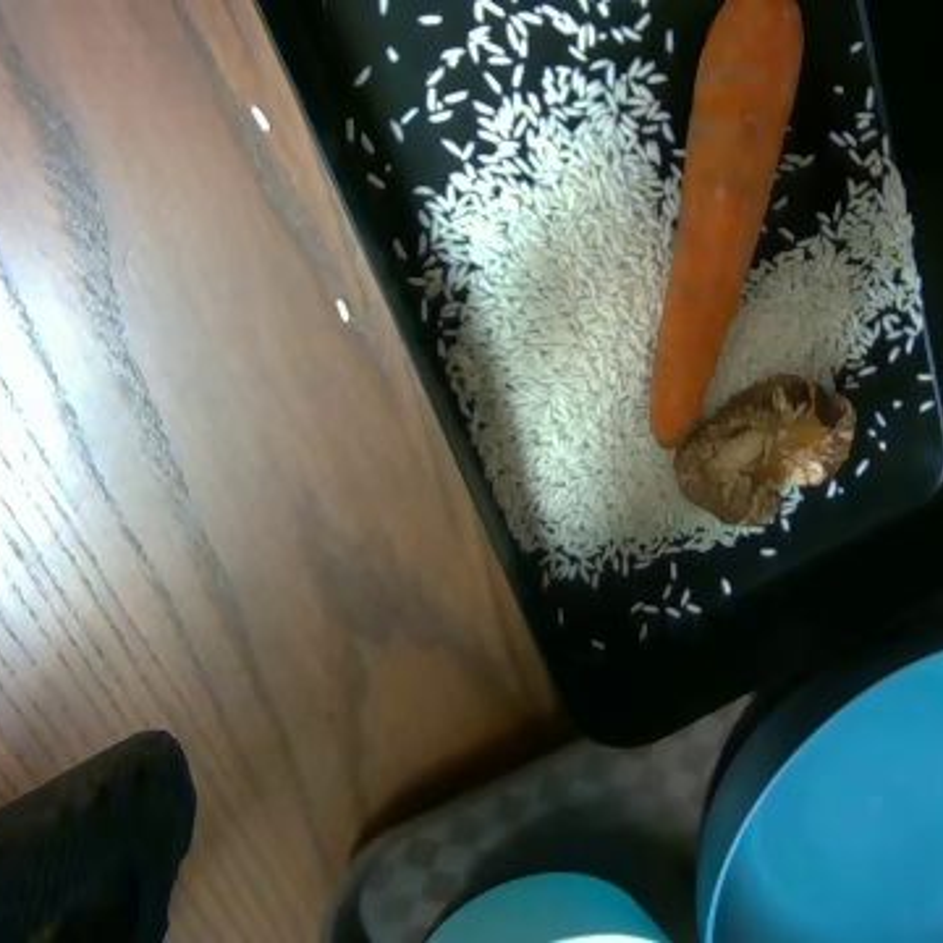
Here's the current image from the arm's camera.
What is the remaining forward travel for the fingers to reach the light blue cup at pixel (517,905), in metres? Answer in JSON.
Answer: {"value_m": 0.132}
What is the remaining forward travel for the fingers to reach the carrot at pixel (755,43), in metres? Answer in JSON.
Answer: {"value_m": 0.192}
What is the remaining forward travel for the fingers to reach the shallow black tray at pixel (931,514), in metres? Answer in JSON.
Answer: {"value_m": 0.218}
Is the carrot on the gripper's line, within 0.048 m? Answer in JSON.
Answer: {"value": false}
